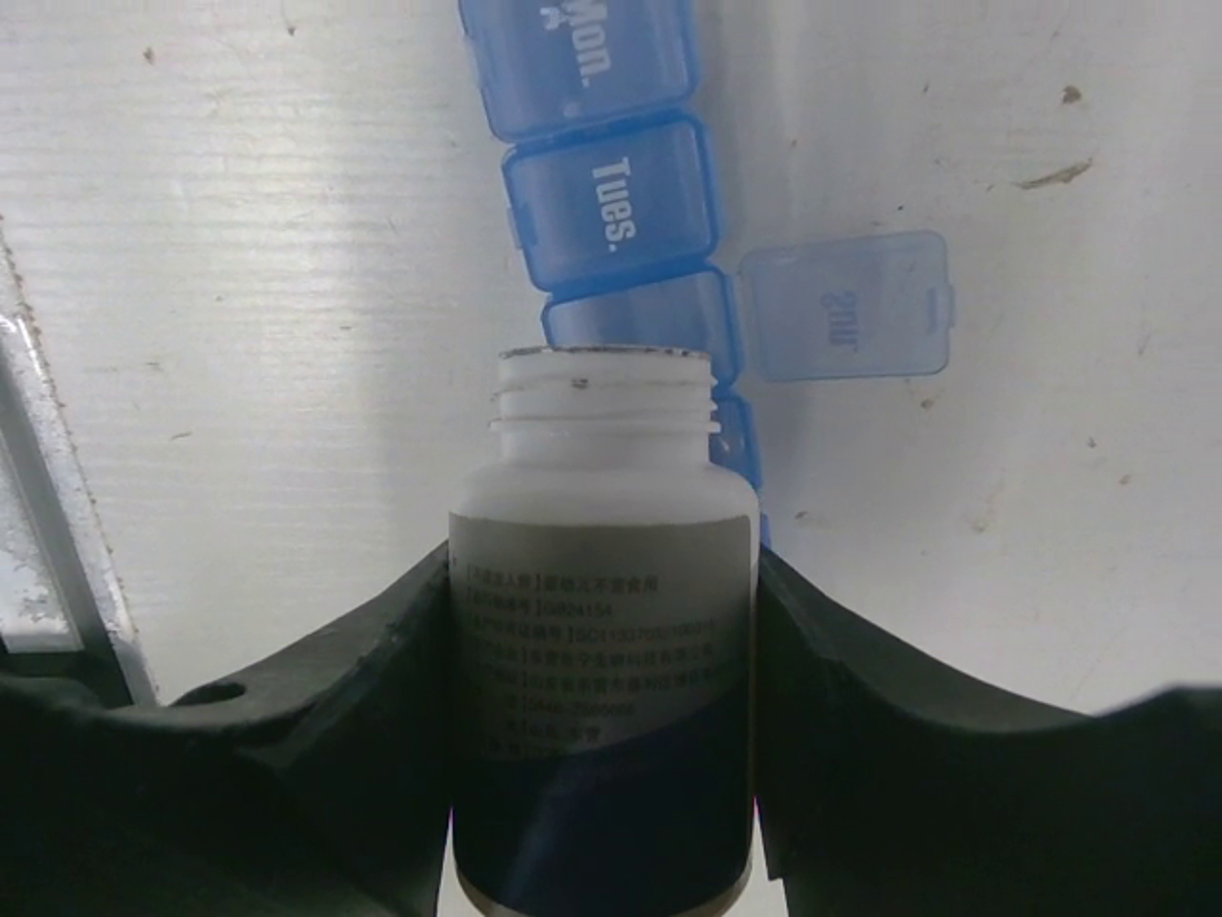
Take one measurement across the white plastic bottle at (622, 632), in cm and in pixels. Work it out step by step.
True span ~ 4.4 cm
Edge pixels: (459, 632), (751, 632)
Span in pixels = 751 - 459 = 292 px
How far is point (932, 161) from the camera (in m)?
0.162
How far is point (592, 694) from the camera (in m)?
0.101
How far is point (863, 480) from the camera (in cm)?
19.5
